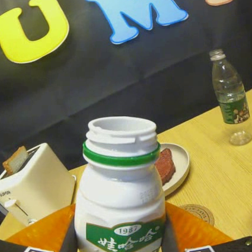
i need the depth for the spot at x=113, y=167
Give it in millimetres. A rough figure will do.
90 millimetres.
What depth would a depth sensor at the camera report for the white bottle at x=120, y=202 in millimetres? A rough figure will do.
90 millimetres.
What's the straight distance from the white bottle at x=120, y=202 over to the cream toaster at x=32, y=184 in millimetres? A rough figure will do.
292 millimetres.
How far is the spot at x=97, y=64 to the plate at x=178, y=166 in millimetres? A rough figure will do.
459 millimetres.
